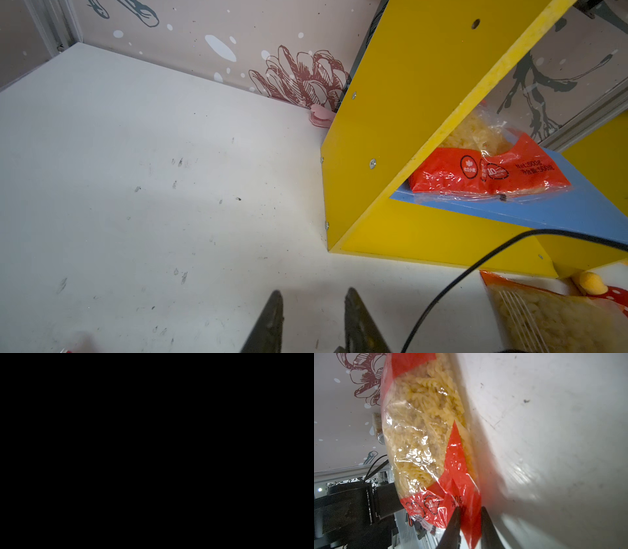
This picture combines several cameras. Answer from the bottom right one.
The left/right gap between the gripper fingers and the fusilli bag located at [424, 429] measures 4.0 centimeters to the left.
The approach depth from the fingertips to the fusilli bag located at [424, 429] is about 3.4 centimeters.
